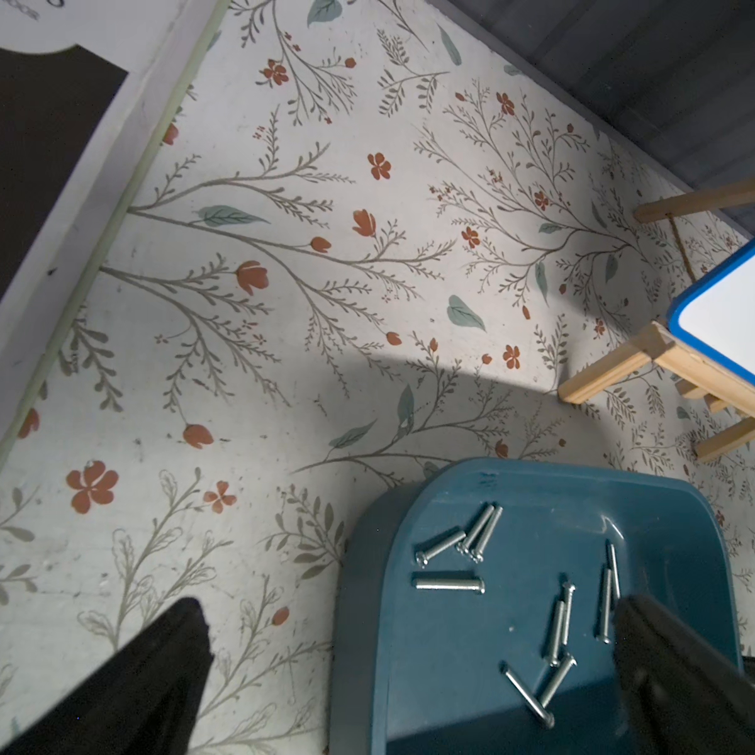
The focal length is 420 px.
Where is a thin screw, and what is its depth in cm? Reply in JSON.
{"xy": [569, 659], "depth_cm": 24.9}
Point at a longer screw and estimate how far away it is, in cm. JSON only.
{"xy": [489, 509], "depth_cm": 23.9}
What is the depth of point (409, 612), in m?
0.207
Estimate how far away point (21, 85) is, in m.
0.132
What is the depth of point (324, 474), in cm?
20.2
